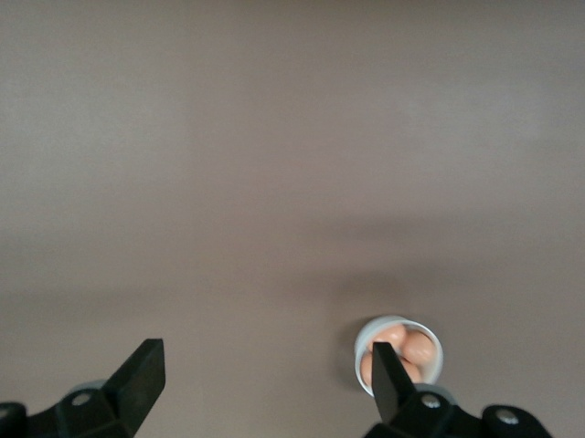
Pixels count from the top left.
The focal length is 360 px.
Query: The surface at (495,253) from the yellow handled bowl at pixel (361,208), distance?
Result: Not in the image.
Query: Point to the round white bowl, then give the depth in centimetres.
Result: (361,338), 48.8 cm
